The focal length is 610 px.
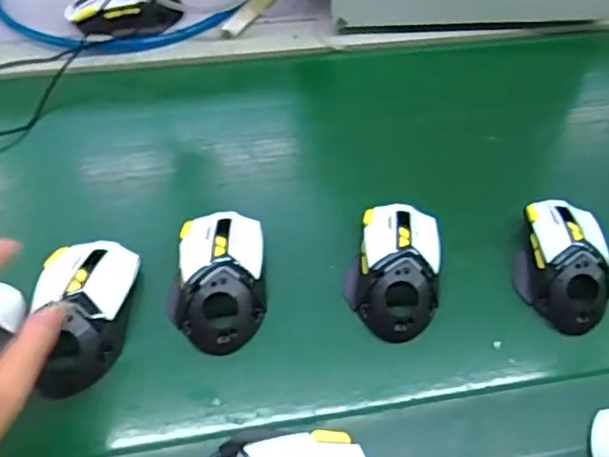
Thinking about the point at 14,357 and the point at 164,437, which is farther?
the point at 164,437

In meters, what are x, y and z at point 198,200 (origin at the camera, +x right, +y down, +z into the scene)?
(-0.095, -0.026, 0.576)

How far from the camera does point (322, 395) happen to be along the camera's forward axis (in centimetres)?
44.5

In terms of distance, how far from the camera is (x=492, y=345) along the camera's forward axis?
1.514ft

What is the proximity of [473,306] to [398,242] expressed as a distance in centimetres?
8.3

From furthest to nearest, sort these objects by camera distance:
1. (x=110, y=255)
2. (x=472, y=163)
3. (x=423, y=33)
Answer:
(x=423, y=33)
(x=472, y=163)
(x=110, y=255)

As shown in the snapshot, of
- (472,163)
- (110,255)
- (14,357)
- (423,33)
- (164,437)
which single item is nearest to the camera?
(14,357)

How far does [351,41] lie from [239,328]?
14.50 inches

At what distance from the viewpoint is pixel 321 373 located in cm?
45.4

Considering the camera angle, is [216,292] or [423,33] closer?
[216,292]

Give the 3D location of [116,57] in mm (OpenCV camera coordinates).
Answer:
(-189, -175, 650)

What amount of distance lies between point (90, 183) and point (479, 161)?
0.365 metres

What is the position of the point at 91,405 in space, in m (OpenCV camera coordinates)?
(-0.149, 0.126, 0.456)

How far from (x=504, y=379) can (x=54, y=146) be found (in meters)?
0.456

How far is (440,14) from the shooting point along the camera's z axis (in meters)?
0.646

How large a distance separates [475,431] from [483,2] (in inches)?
17.90

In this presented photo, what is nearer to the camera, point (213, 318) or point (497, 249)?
point (213, 318)

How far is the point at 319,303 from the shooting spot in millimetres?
491

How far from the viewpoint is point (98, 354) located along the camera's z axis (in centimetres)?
45.8

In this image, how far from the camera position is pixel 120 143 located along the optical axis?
612 mm

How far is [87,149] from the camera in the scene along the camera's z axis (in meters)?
0.601

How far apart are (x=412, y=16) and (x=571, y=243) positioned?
32.0cm

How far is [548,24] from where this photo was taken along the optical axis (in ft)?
2.246
